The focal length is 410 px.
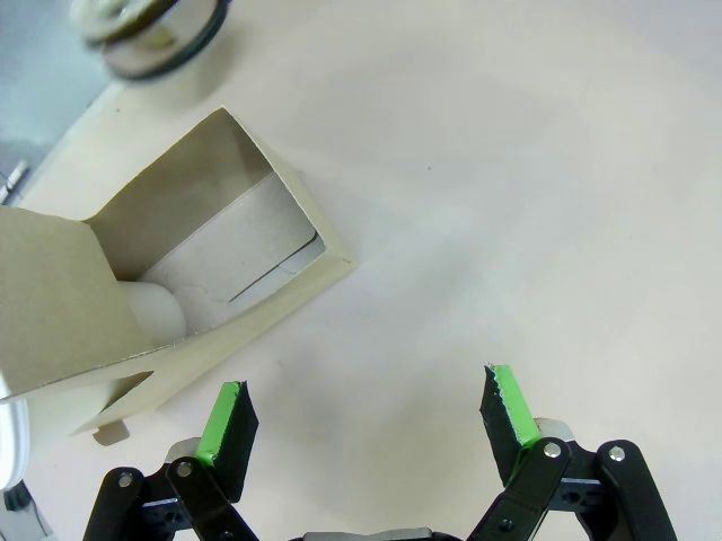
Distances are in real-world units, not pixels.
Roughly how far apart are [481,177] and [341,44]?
138mm

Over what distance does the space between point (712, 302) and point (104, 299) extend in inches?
14.04

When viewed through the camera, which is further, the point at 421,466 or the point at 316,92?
the point at 316,92

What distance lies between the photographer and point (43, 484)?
0.900ft

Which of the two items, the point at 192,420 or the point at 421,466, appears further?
the point at 192,420

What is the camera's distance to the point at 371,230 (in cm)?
24.5

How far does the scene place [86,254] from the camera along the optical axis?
16.0cm

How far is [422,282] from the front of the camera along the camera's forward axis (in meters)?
0.24

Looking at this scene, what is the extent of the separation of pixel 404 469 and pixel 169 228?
20.7 cm

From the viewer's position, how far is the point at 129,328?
156mm

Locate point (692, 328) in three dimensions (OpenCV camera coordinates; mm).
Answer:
(221, 35, 207)

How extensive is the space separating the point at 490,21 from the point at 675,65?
0.16 m

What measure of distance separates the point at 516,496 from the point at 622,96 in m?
0.27

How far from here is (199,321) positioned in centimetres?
25.7

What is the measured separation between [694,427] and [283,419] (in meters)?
0.28

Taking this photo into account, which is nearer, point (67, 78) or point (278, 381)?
point (278, 381)

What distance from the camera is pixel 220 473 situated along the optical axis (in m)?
0.10

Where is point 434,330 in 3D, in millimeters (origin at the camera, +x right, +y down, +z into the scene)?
(43, 32, 235)

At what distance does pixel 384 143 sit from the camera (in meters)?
0.25

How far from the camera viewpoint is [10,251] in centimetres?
11.1

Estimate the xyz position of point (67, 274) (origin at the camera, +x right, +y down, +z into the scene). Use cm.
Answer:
(-12.1, -0.1, 13.8)
